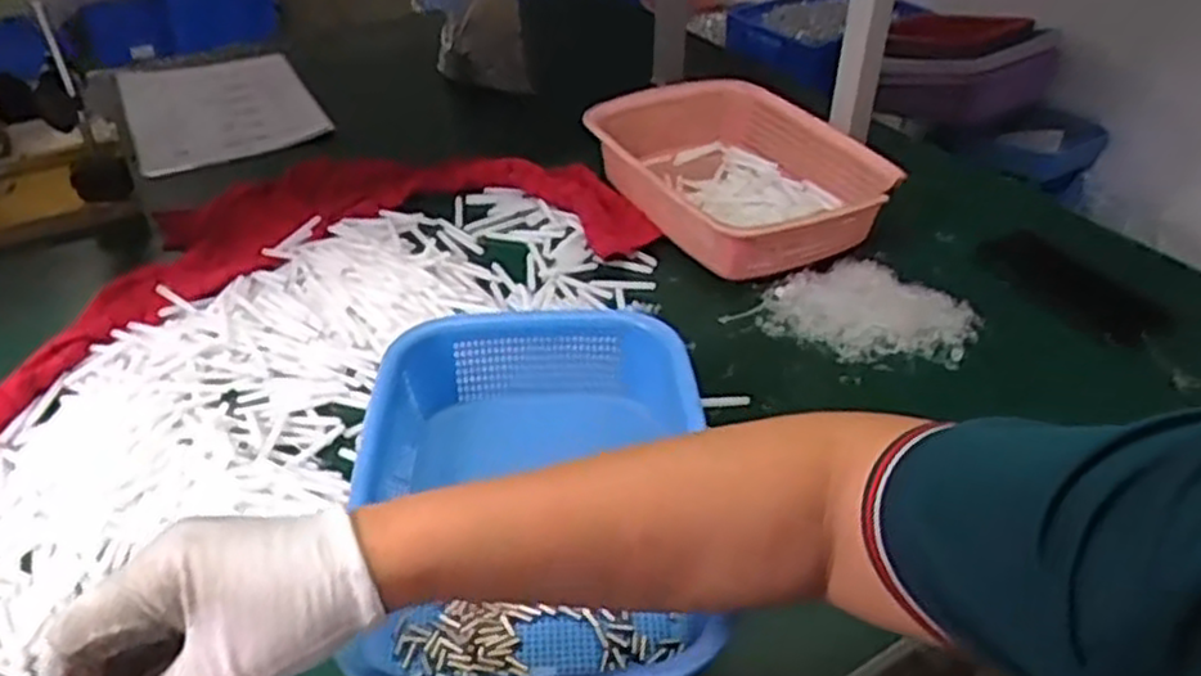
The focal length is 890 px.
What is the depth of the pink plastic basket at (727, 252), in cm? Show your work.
Endpoints: (614, 98), (853, 247)
Real size ~ 28.0 cm
Size in pixels = sqrt((853 - 614)**2 + (247 - 98)**2) = 282 px
Depth = focal length * real size / size in pixels = 890 * 28.0 / 282 = 88.4 cm
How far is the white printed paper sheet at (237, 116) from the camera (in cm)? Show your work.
Endpoints: (127, 127), (307, 88)
Real size ~ 23.3 cm
Size in pixels = sqrt((307 - 127)**2 + (127 - 88)**2) = 184 px
Depth = focal length * real size / size in pixels = 890 * 23.3 / 184 = 112.7 cm
